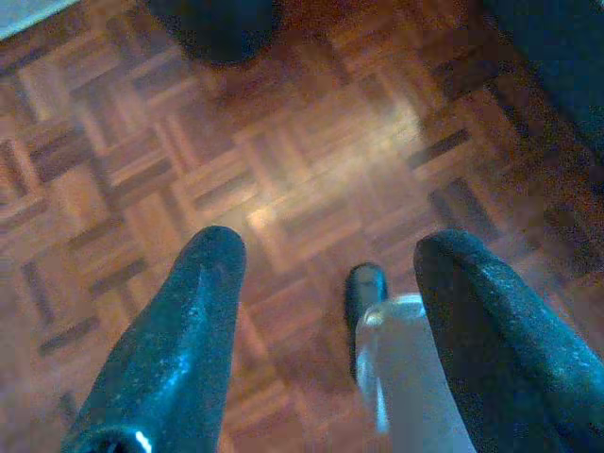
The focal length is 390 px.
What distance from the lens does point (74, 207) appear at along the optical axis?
2.255 ft

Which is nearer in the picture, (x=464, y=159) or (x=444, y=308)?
(x=444, y=308)

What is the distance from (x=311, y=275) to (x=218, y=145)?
28.5 cm

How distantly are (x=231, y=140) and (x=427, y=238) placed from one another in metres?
0.626

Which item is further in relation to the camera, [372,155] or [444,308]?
[372,155]

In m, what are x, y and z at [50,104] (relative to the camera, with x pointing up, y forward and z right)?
(0.233, 0.713, -0.470)

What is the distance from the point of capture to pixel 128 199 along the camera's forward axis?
0.683 m

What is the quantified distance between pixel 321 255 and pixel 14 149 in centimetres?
60.4

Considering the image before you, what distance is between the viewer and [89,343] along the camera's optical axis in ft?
2.152

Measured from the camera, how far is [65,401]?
25.45 inches

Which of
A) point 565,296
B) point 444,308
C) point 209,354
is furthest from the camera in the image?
point 565,296

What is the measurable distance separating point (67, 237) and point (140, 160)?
0.188 meters

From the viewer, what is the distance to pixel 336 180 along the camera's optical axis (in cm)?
66.7

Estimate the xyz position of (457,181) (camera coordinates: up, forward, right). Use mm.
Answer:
(80, 656, 275)

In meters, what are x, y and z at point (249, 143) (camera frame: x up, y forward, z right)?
(0.150, 0.681, -0.090)

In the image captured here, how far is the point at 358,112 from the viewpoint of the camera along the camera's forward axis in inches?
26.69

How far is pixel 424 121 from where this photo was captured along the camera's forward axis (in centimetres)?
67.1

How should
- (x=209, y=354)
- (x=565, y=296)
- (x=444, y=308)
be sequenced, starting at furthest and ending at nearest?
(x=565, y=296)
(x=444, y=308)
(x=209, y=354)

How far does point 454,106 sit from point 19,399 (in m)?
0.914

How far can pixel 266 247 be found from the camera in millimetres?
660

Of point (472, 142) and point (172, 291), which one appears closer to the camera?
point (172, 291)

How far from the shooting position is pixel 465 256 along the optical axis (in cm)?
8.0

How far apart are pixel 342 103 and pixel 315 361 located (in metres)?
0.455
